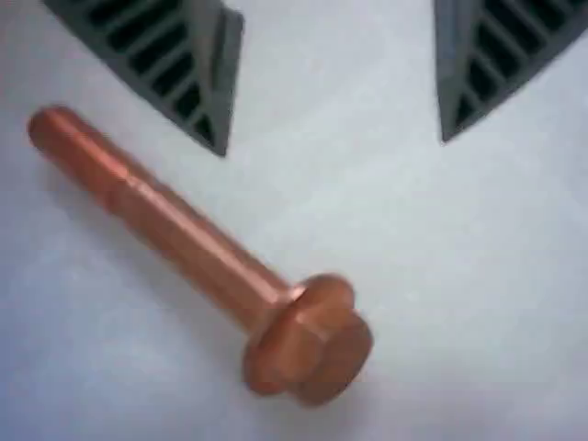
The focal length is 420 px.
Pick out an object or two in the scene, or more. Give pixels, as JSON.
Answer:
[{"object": "copper bolt", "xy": [203, 258]}]

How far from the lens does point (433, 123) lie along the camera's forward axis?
0.444 feet
